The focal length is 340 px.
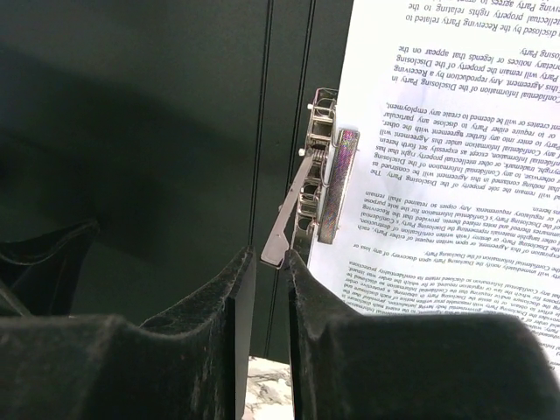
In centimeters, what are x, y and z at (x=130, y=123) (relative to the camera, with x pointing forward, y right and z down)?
(19.5, -8.7, -5.1)

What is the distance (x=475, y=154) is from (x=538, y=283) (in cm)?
9.4

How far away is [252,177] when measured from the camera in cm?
19.8

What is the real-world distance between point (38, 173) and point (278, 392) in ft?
0.802

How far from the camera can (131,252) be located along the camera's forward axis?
0.781 feet

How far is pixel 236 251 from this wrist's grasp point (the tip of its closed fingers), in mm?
78

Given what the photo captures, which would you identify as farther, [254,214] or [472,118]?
[254,214]

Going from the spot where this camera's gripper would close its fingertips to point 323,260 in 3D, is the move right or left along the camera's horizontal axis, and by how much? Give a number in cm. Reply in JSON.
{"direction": "right", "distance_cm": 3.1}

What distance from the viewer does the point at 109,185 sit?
8.49 inches

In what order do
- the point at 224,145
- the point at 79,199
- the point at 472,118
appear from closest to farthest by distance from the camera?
the point at 472,118 < the point at 224,145 < the point at 79,199

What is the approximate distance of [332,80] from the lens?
0.168 m

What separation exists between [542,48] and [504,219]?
0.085 meters

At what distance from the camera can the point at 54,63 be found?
187 millimetres

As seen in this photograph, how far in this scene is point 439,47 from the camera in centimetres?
15.4

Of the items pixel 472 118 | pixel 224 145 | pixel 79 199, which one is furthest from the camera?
pixel 79 199

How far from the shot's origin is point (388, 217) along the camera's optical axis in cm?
19.6

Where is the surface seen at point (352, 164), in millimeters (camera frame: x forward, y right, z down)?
(184, 37, -26)

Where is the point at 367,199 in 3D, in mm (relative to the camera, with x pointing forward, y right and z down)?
(194, 48, -7)

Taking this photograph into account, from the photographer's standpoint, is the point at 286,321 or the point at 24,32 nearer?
the point at 24,32

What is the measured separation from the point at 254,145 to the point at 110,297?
17.2cm

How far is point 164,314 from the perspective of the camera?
0.080 metres

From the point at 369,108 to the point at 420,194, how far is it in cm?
5.5

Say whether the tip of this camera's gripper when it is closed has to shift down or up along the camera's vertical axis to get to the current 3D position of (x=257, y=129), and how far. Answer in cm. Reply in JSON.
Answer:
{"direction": "up", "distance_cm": 6.4}

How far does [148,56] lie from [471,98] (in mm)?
163

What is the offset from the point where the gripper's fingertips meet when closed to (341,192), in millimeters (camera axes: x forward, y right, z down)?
(43, 39, -31)

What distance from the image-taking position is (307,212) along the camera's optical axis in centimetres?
20.0

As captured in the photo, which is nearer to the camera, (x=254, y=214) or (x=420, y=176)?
(x=420, y=176)
